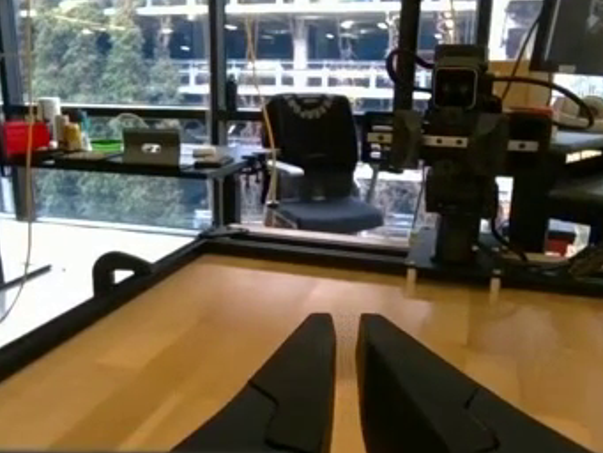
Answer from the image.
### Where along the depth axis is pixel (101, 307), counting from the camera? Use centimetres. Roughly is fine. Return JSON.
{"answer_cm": 63}

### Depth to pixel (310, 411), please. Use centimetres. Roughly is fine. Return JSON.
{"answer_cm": 7}

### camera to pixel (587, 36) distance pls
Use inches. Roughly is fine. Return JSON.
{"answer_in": 42}

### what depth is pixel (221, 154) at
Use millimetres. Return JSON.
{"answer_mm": 2419}

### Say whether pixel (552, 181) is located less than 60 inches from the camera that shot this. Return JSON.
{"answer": true}

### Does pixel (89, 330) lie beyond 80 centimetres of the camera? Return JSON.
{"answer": false}

